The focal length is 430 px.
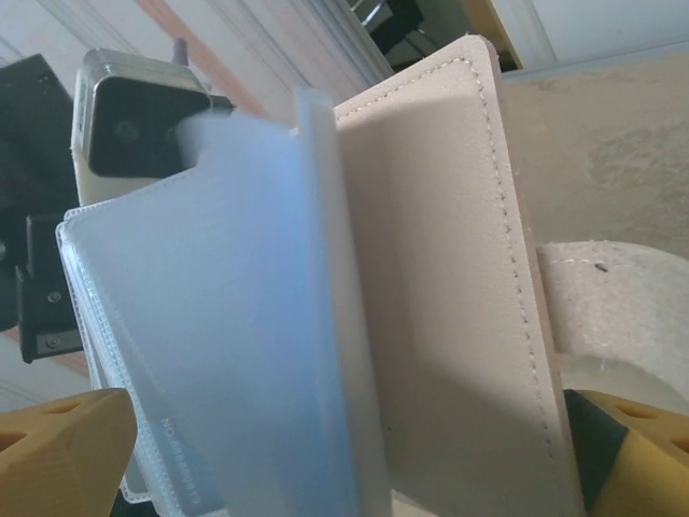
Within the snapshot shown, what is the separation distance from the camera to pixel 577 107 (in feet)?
1.671

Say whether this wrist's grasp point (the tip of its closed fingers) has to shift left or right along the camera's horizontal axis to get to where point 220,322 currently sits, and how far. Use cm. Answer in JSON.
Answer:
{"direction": "left", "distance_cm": 2.9}

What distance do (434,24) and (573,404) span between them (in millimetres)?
3187

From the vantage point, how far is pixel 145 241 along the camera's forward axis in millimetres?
101

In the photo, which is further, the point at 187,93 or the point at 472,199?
the point at 187,93

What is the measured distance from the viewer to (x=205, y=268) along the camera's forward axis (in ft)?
0.325

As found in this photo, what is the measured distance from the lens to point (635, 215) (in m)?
0.370

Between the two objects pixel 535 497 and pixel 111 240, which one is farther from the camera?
pixel 111 240

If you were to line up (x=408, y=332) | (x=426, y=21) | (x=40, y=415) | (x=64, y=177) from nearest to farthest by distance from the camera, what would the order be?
(x=40, y=415) < (x=408, y=332) < (x=64, y=177) < (x=426, y=21)

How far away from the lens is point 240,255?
0.322ft

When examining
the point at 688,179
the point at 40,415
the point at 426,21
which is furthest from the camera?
the point at 426,21

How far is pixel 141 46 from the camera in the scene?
0.654 m

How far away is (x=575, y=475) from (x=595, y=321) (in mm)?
29

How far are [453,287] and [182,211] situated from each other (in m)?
0.064

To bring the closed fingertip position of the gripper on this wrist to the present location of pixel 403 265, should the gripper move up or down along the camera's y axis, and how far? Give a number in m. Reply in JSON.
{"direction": "up", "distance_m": 0.032}

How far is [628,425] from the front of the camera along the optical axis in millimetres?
73

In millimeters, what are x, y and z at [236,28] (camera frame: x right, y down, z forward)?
(-180, -386, 716)

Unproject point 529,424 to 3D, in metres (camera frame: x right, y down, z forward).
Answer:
(0.035, 0.031, 0.078)

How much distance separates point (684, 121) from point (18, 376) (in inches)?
36.26

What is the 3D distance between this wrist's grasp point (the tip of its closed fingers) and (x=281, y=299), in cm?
2.8

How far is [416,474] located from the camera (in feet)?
0.330

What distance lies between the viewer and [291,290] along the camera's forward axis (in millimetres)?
96

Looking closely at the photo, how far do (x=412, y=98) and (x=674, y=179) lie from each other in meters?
0.389

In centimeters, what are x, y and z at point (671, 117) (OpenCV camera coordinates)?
(32.2, -13.5, 41.1)

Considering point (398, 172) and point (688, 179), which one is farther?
point (688, 179)

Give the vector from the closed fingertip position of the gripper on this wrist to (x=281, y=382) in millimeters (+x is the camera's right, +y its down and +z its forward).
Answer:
(-15, -5, 3)

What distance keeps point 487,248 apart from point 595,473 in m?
0.047
